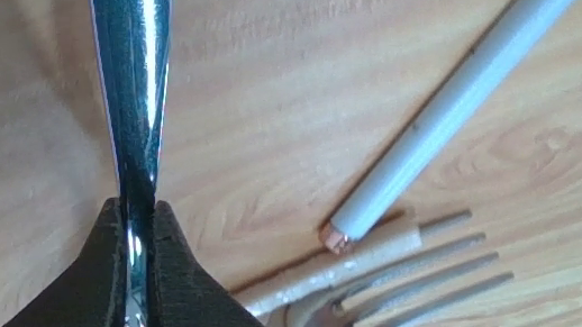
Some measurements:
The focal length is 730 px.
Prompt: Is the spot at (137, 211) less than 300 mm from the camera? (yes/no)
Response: yes

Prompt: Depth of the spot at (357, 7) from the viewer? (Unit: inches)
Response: about 6 in

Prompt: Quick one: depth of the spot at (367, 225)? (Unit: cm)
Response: about 20 cm

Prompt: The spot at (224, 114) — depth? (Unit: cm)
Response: about 16 cm

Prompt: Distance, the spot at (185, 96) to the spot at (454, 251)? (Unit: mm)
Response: about 111 mm

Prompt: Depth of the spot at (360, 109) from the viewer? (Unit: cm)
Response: about 17 cm

